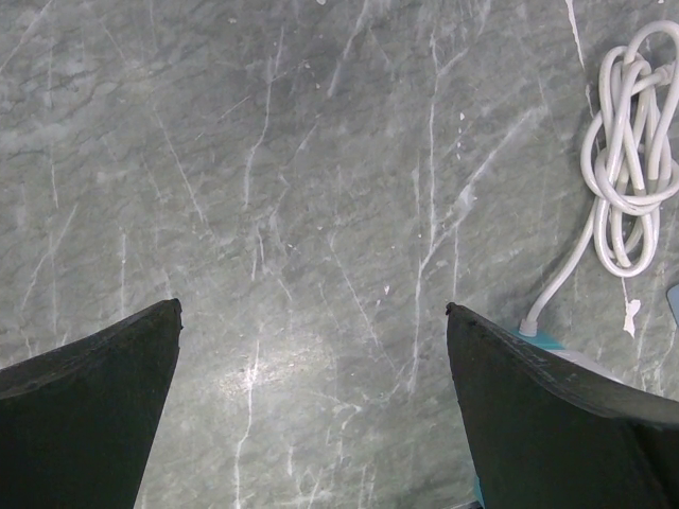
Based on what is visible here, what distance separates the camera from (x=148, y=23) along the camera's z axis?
0.320 metres

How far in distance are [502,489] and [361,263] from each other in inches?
10.50

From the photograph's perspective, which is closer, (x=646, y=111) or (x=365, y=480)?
(x=646, y=111)

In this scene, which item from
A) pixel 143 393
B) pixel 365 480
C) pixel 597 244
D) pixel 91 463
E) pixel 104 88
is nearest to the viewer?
pixel 91 463

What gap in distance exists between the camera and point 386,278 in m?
0.367

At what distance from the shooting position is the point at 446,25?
1.112ft

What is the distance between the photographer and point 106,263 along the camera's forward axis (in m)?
0.345

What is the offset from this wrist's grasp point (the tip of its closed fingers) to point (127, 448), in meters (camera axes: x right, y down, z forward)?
(-0.043, 0.029, -0.038)

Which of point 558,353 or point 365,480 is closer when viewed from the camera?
point 558,353

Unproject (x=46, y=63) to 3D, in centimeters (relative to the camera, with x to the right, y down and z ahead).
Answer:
(-20.8, -13.6, 31.9)

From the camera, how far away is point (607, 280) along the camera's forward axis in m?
0.385

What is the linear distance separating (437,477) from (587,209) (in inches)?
10.30

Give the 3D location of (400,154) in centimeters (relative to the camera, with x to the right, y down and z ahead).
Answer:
(4.6, -7.6, 35.2)

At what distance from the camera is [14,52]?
0.316 metres

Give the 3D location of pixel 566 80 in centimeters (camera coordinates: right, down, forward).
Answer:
(17.4, -13.4, 35.4)

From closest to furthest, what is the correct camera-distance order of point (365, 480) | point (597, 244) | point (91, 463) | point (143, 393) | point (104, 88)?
point (91, 463) < point (143, 393) < point (104, 88) < point (597, 244) < point (365, 480)

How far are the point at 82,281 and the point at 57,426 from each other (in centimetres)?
30.2

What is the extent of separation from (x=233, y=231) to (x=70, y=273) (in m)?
0.129

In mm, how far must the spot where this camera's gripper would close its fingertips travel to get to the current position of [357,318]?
225

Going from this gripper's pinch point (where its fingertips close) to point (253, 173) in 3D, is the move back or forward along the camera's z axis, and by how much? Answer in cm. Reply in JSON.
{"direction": "forward", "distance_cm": 19.5}

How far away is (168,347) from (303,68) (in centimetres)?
25.8

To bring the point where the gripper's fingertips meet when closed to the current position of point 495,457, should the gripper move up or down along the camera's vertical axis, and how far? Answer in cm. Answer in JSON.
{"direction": "down", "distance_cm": 2.8}

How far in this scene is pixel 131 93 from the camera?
32.7 centimetres

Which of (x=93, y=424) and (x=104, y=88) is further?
(x=104, y=88)

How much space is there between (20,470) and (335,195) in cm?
29.6

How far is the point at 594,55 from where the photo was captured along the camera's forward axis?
35.2 centimetres

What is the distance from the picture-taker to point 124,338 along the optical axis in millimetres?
108
